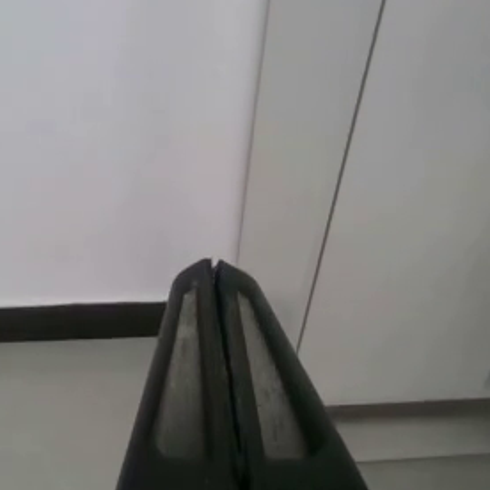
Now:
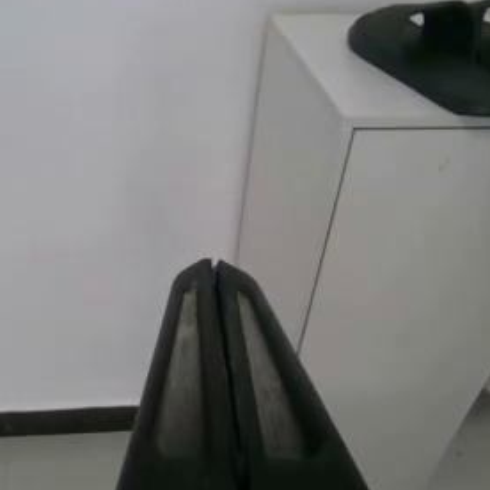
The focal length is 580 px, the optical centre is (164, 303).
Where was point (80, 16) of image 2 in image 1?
out of view
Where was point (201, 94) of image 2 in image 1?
out of view
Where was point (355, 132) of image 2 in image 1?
out of view
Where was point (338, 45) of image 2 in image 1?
out of view
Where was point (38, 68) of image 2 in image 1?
out of view
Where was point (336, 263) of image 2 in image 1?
out of view
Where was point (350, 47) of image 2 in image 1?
out of view
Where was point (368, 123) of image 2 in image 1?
out of view
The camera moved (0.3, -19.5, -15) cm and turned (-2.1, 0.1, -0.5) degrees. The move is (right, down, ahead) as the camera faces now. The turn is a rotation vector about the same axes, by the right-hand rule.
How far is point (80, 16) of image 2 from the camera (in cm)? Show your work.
Same point in image 1: out of view, so can't triangulate
Estimated depth ≈ 55.9 cm
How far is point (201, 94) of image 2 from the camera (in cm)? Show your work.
Same point in image 1: out of view, so can't triangulate
Estimated depth ≈ 62.1 cm
